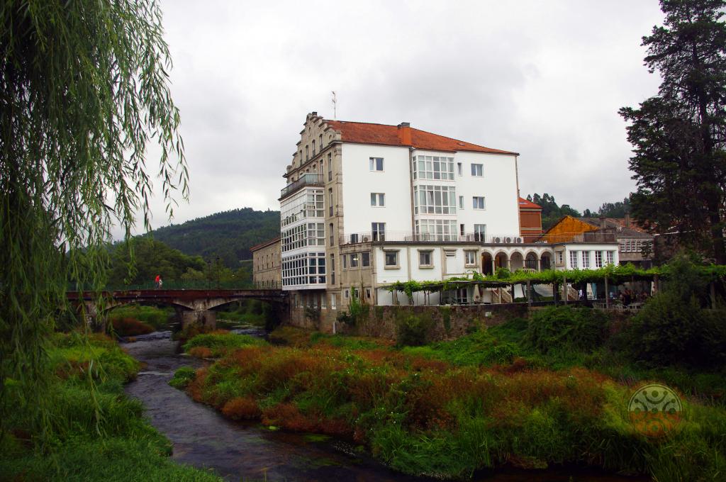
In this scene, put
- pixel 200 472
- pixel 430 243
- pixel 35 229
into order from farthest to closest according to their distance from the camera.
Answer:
pixel 430 243
pixel 200 472
pixel 35 229

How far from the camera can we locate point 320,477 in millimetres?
15062

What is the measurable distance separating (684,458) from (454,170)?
124 ft

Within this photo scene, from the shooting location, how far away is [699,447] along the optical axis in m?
13.3

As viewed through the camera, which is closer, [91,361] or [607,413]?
[91,361]

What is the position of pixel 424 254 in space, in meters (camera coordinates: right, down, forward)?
(5.02, 1.13, 44.81)

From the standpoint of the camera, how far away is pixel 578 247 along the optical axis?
49.6 m

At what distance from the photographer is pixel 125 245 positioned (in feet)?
32.1

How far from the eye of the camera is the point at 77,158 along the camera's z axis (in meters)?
8.42

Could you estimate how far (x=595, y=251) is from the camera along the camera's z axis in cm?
4972

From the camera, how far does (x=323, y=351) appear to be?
93.1 ft

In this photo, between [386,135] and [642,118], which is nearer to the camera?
[642,118]

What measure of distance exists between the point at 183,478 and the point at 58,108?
8630mm

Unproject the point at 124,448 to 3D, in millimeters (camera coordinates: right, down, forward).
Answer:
(-6119, 5319, 14055)

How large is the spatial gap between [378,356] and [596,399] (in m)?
14.2

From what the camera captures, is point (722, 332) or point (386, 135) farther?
point (386, 135)

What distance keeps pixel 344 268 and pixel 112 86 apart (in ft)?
123

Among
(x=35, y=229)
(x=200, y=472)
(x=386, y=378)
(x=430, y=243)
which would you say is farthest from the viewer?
(x=430, y=243)

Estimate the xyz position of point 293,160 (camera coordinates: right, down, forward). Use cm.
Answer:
(-735, -856, 5828)

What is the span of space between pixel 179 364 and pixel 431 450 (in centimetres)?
2426

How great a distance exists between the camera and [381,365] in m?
23.5

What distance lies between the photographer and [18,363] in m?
8.35

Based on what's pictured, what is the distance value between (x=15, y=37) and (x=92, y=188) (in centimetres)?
238
